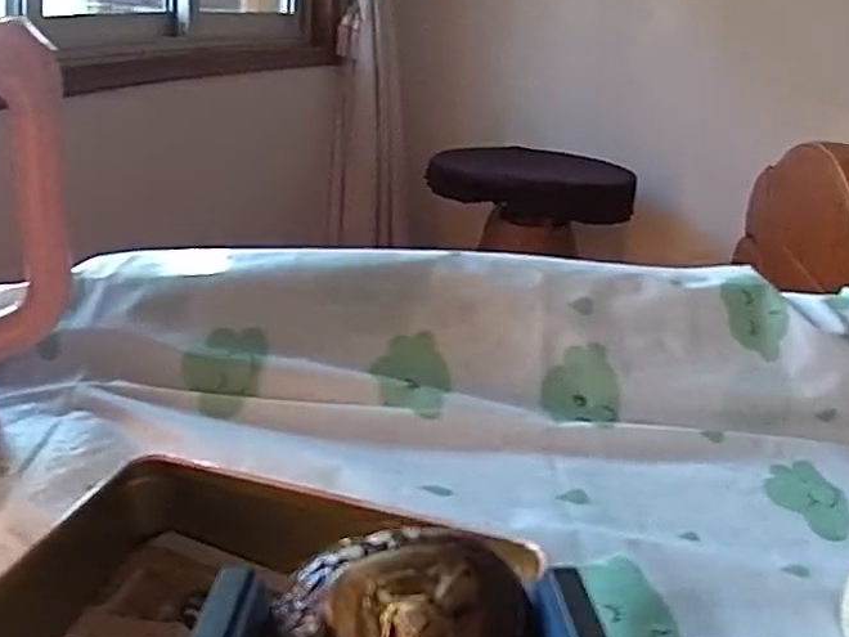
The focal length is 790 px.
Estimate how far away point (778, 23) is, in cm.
203.6
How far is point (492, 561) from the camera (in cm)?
11.1
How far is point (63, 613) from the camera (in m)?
0.238
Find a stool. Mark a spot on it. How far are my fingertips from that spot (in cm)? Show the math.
Where the fingertips would meet: at (397, 596), depth ~ 13.1 cm
Stool: at (538, 193), depth ~ 198.3 cm
Ahead = object depth - fingertip depth = 198.3 - 13.1 = 185.2 cm
Right of the fingertips ~ 36.3 cm
Down from the fingertips ~ -55.0 cm
Total distance = sqrt(ahead**2 + right**2 + down**2) = sqrt(185.2**2 + 36.3**2 + (-55.0)**2) = 196.6 cm
